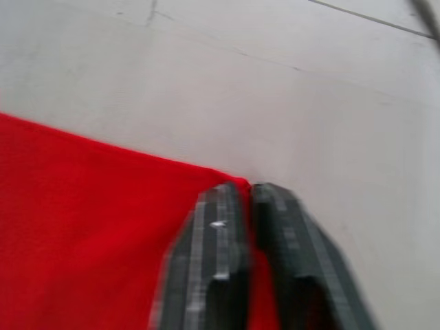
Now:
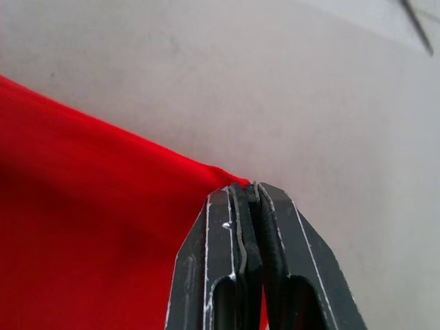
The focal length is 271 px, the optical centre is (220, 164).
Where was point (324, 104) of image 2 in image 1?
hidden
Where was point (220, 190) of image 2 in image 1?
on the gripper
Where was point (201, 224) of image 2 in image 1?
on the gripper
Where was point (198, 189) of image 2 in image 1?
moved
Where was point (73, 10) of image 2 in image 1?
out of view
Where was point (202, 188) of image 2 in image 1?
moved
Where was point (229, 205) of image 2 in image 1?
on the gripper
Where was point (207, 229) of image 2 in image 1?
on the gripper
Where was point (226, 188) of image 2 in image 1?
on the gripper
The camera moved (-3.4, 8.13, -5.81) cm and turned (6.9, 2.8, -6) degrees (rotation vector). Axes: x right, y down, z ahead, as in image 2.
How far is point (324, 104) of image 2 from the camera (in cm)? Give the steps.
Match in image 1: hidden, so can't triangulate
Depth ≈ 14.7 cm
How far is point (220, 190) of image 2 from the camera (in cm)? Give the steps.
Match in image 1: it moves with the camera, so can't triangulate
Depth ≈ 8.6 cm
